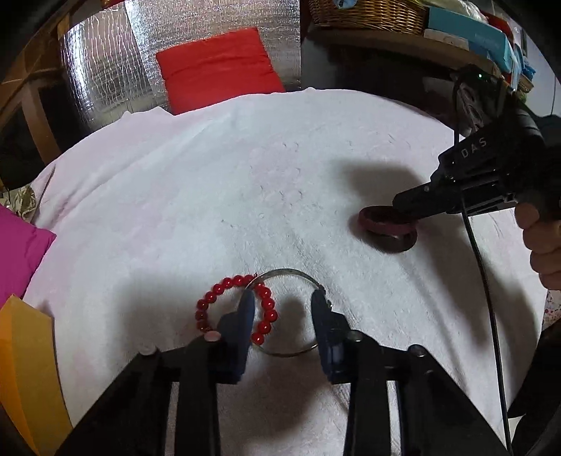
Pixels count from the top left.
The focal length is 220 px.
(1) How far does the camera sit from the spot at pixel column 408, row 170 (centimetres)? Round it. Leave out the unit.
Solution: 23
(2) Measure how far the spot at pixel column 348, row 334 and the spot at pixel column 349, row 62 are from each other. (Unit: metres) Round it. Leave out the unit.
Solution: 1.23
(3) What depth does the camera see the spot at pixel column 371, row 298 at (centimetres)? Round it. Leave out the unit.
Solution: 14
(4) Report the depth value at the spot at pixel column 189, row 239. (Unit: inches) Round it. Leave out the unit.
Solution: 7
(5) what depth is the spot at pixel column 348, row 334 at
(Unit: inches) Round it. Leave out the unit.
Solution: 3
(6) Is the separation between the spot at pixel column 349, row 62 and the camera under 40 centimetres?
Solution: nope
